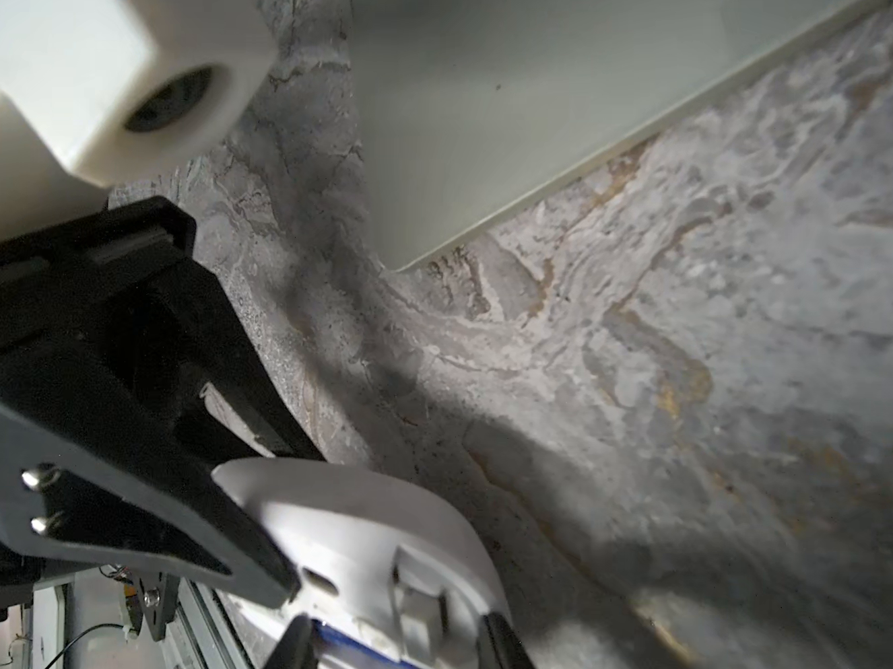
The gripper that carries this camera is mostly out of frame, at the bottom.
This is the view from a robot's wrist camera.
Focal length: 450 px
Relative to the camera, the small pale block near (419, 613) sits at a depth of 0.099 m.
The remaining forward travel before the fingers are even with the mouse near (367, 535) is 0.014 m.
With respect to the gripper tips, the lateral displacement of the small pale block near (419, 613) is 0.004 m right.
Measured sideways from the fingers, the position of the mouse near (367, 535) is 0.008 m left.
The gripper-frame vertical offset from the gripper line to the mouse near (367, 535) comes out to 0.015 m up.
